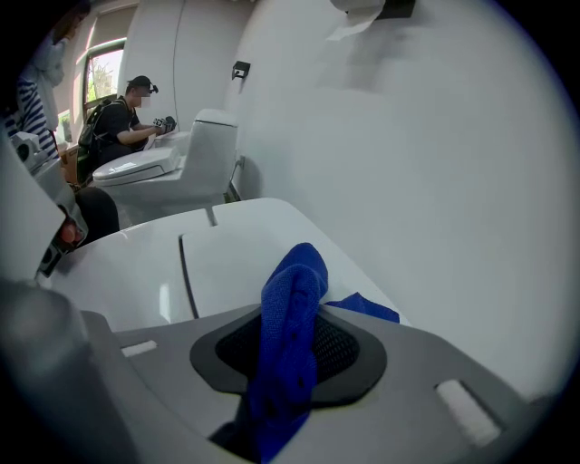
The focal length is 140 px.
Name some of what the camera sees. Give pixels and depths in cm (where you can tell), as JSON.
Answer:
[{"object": "blue cloth", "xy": [288, 348], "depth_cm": 7.4}, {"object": "person", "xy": [127, 117]}, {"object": "toilet", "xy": [239, 258], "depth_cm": 14.5}]

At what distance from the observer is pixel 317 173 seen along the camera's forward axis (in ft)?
1.177

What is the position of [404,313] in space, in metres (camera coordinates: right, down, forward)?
(0.241, 0.170, 0.214)

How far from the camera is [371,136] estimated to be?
21.7cm

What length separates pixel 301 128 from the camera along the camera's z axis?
1.214 feet

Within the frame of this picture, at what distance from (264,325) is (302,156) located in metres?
0.439

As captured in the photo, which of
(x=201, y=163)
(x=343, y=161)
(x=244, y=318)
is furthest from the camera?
(x=201, y=163)

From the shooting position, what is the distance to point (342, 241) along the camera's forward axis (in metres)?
0.332

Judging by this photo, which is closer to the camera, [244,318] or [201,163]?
[244,318]

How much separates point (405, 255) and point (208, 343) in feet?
0.979

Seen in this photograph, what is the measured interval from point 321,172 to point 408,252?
0.279m

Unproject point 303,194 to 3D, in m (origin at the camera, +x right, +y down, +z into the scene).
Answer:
(0.041, -0.123, 0.426)

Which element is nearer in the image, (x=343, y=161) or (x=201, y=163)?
(x=343, y=161)

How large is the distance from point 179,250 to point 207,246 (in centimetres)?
3.4

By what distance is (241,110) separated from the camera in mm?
765

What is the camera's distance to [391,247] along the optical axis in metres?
0.231

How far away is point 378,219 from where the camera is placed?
24.6 cm

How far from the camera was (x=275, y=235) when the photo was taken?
0.606ft
